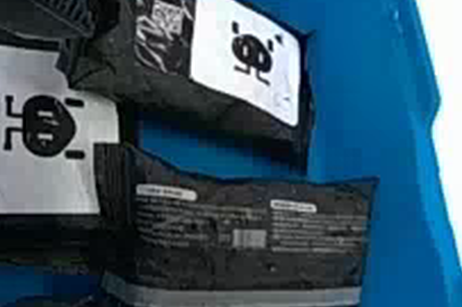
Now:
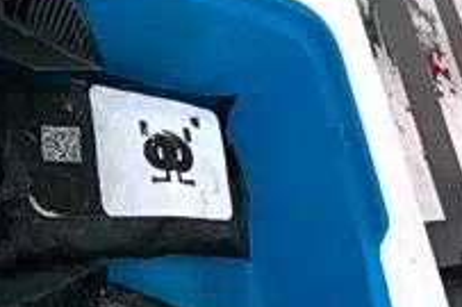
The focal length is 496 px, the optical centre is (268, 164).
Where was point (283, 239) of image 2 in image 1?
[341, 126]
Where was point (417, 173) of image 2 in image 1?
out of view
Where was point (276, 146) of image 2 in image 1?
[336, 40]
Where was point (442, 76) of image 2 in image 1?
out of view
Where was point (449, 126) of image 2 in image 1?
out of view
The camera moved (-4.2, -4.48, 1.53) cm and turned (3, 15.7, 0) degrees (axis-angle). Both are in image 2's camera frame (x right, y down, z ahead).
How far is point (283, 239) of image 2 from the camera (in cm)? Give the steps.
Same point in image 1: (341, 126)
Lens distortion: small
Without the rotation = (341, 126) rotated by (-3, -15.7, 0) degrees = (204, 152)
Disparity in y = 152 - 239 = -87 px
Pixels from centre = 152 - 164 = -12 px
Depth = (focal length · move down - pixels from centre · move ahead) / disparity = (496 · (-4.48) - (-12) · 1.53) / (-87) = (-2222.08 - (-18.36)) / (-87) = -2203.72 / (-87) = 25.3 cm
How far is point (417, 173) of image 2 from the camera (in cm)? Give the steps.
Same point in image 1: out of view, so can't triangulate
Depth by eye ≈ 206.4 cm
